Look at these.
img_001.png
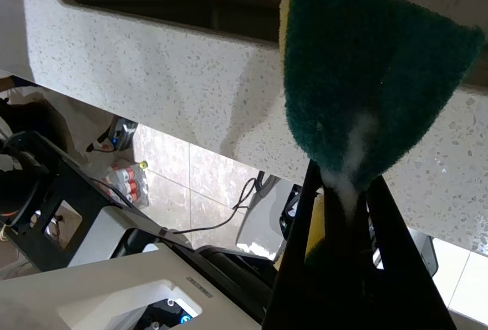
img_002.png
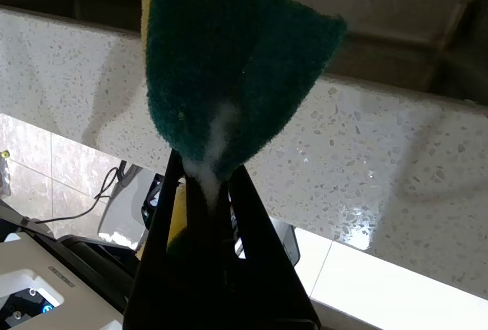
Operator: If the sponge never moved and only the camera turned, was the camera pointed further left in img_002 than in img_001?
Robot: no
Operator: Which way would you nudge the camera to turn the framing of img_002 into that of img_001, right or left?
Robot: left
